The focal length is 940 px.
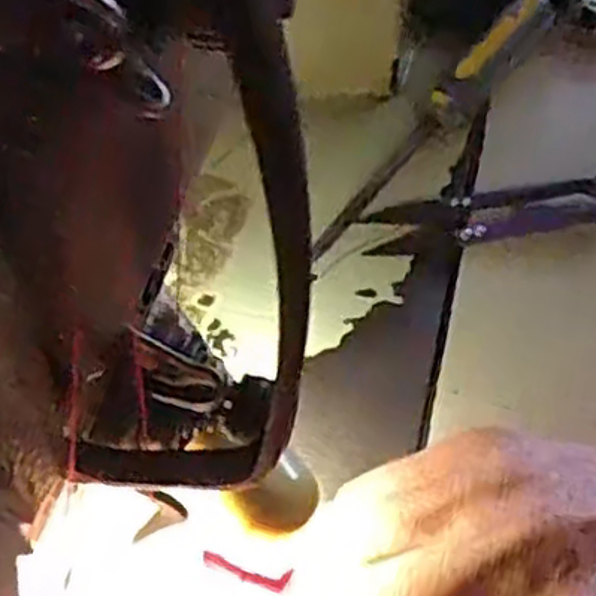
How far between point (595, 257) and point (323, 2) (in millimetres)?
150

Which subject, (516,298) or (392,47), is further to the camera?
(392,47)

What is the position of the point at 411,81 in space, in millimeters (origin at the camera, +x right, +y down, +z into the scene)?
(48, -91, 402)

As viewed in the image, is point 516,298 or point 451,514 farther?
point 516,298

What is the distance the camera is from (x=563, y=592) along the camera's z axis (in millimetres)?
206

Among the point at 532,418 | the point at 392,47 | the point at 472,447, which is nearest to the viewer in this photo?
the point at 472,447

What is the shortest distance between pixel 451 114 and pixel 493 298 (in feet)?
0.284

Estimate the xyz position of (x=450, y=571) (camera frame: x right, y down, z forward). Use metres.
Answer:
(0.033, 0.060, 0.207)

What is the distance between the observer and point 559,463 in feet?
0.791

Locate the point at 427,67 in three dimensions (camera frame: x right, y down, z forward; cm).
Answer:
(5.5, -9.7, 40.2)

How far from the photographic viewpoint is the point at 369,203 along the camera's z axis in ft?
1.206

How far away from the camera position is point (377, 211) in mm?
365

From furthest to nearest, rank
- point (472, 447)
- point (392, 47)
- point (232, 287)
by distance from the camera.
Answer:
1. point (392, 47)
2. point (232, 287)
3. point (472, 447)

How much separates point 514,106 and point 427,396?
0.141 meters

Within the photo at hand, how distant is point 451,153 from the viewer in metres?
0.385

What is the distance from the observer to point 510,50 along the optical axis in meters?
0.403

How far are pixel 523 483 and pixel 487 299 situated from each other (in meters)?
0.121

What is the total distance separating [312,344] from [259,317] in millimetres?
22

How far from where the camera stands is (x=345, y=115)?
395mm

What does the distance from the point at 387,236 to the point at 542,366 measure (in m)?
0.075

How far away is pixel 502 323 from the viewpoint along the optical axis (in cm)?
33.5

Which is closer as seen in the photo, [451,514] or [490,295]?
[451,514]

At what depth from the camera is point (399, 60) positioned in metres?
0.398
